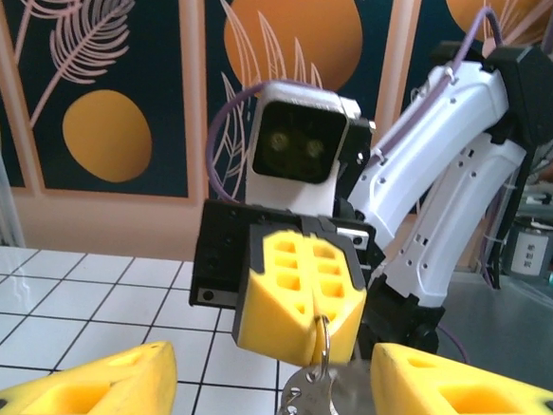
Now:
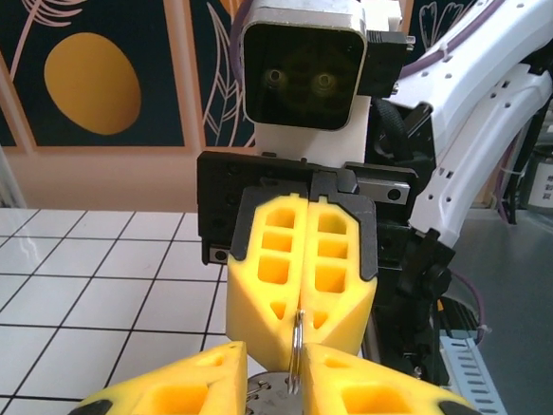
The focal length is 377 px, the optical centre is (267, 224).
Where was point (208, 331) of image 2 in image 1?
[203, 382]
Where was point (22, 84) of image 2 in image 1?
[40, 131]
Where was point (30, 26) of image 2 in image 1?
[57, 81]
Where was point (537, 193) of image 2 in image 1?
[518, 260]
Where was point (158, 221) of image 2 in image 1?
[158, 268]
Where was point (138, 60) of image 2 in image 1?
[153, 117]
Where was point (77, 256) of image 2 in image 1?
[75, 299]
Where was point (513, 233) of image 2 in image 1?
[498, 297]
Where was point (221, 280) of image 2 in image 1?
[217, 330]
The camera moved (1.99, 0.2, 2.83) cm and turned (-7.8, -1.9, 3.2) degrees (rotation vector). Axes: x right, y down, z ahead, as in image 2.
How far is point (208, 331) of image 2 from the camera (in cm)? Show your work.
In image 1: (203, 382)
Lens distortion: small
With the camera's turn undone = (203, 382) rotated by (7.8, 1.9, -3.2) degrees = (226, 327)
Shift in x = 226 - 208 = 18 px
Pixels from centre = 226 - 267 = -41 px
Depth = (focal length * move right - pixels from centre * move ahead) / shift = (377 * 1.99 - (-41) * 2.83) / 18 = (750.23 - (-116.03)) / 18 = 866.26 / 18 = 48.1 cm
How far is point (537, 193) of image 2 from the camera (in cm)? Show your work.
In image 1: (518, 260)
Lens distortion: small
With the camera's turn undone = (518, 260) rotated by (7.8, 1.9, -3.2) degrees = (536, 194)
Shift in x = 536 - 537 = -1 px, too small to triangulate
Estimated depth ≈ 68.0 cm
